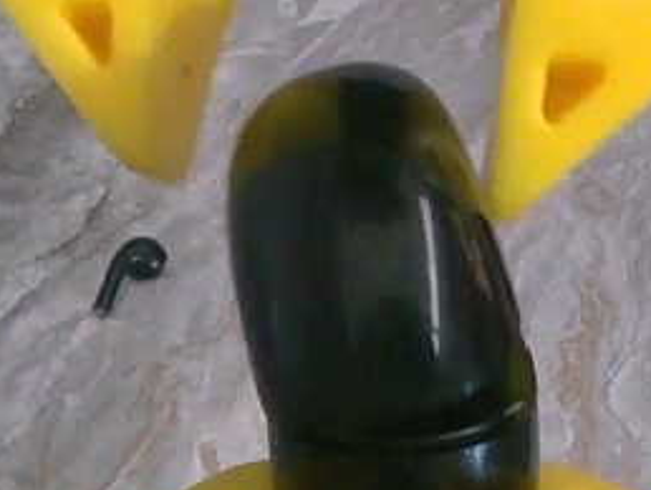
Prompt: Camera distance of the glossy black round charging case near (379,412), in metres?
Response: 0.065

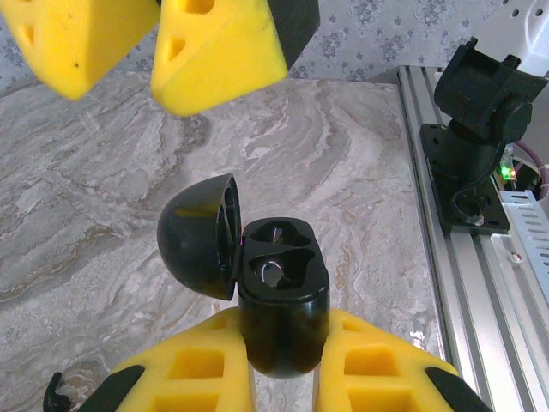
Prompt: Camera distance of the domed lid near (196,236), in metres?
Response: 0.068

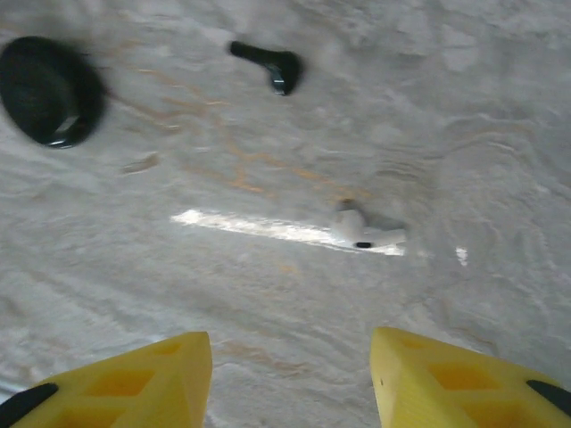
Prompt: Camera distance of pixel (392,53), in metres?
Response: 0.130

